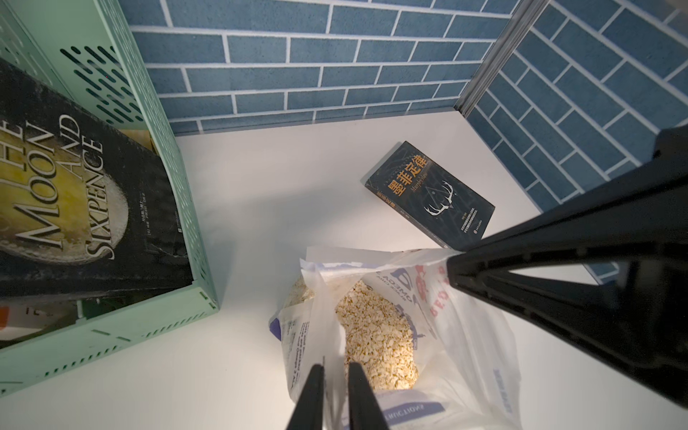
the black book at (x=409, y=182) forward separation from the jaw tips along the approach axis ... 36.0 centimeters.
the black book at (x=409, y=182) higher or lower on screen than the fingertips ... Higher.
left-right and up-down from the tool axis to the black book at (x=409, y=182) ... Right 13.2 centimeters, then down 3.7 centimeters.
